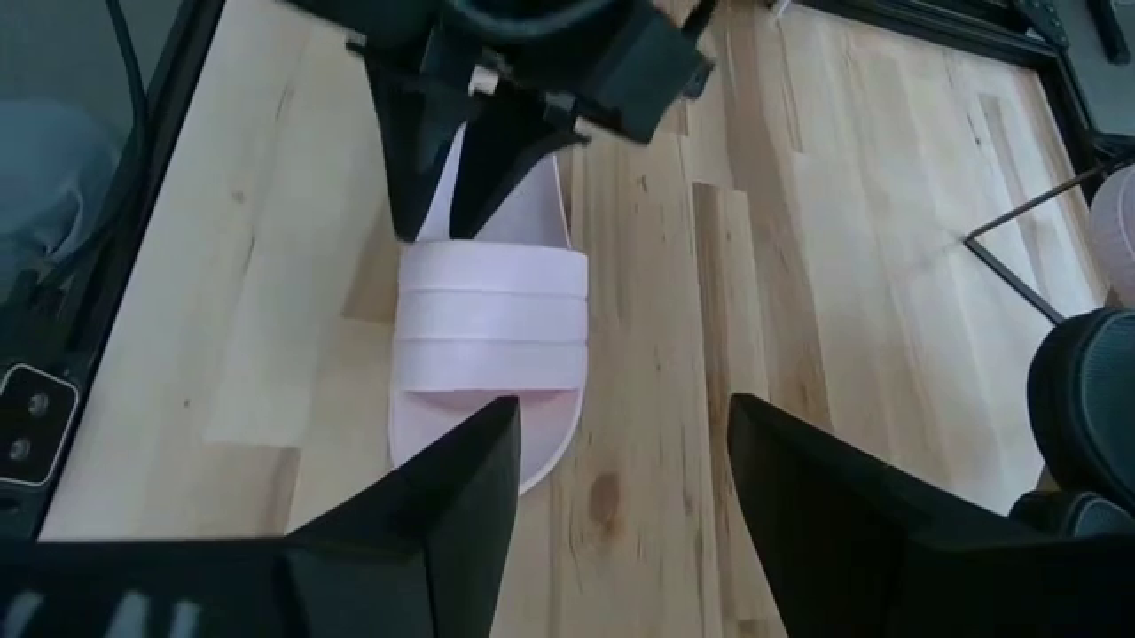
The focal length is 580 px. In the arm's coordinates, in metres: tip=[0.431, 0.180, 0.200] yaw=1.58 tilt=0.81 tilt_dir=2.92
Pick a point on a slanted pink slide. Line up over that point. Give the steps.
Slanted pink slide: pixel (490, 326)
Where the gripper would land: (503, 515)
Error right in the picture ≈ -0.017 m
Error up in the picture ≈ 0.080 m
Picture right, in the arm's axes = (cos(yaw), sin(yaw)) = (cos(1.58), sin(1.58)) = (-0.009, 1.000)
Picture up, in the arm's axes = (-sin(yaw), cos(yaw)) = (-1.000, -0.009)
Move = error right × picture right + error up × picture up = -0.017 × (-0.009, 1.000) + 0.080 × (-1.000, -0.009) = (-0.080, -0.018) m
New position = tip + move = (0.431, 0.180) + (-0.080, -0.018) = (0.351, 0.162) m
Distance to move = √((-0.080)² + (-0.018)²) = 0.082 m
Lined up before moving (within 0.02 m)? 0.082 ≥ 0.02, so no
